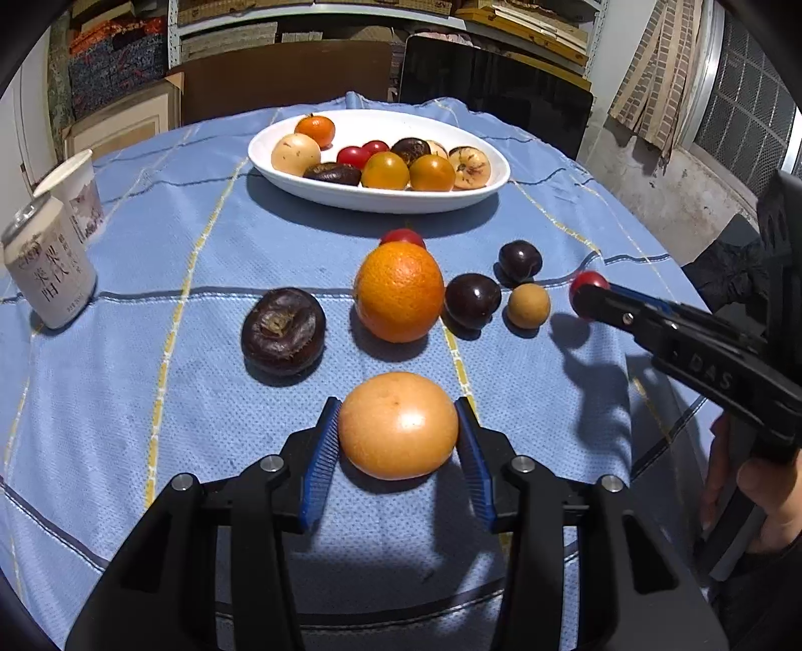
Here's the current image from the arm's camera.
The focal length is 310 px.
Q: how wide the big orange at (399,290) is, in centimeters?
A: It measures about 4.0 centimeters.
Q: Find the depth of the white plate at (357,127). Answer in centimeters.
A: 32.3 centimeters from the camera.
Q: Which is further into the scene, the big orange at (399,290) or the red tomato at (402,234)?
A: The red tomato is more distant.
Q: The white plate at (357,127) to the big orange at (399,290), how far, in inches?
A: ~12.2 inches
